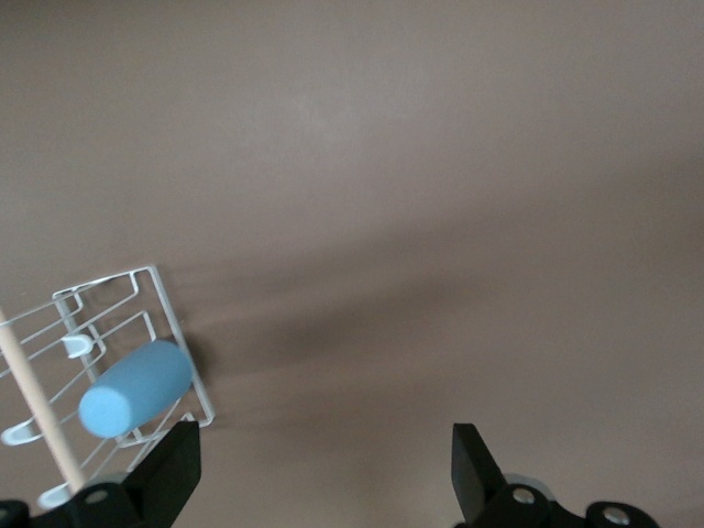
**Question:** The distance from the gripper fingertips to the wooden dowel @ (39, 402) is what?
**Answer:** I'd put it at 36.2 centimetres.

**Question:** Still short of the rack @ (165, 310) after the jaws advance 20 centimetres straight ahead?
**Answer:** Yes.

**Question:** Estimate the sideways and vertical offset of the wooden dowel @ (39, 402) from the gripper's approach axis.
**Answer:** It's 28.0 centimetres to the left and 7.9 centimetres down.

